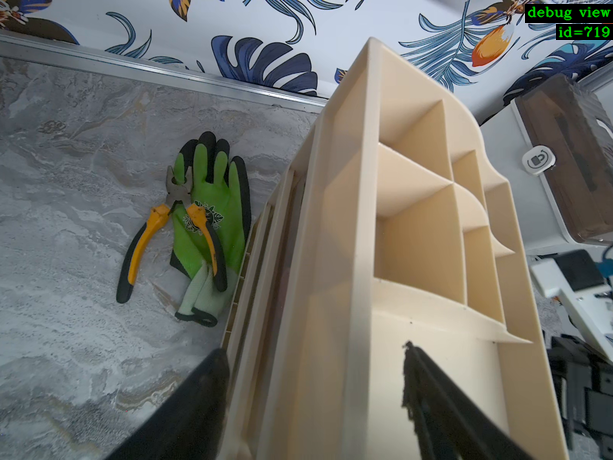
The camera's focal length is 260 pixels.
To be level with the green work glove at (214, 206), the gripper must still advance twenty-five centimetres.
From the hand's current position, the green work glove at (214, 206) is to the left.
